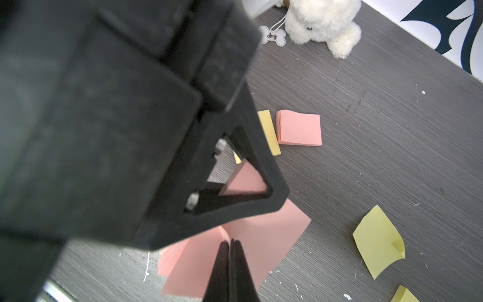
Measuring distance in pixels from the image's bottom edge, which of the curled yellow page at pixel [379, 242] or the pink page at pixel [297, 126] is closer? The curled yellow page
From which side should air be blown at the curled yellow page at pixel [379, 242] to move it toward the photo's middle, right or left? Right
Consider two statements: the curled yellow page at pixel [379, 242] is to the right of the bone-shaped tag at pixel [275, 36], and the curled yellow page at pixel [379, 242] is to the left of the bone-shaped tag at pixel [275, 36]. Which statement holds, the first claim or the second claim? The first claim
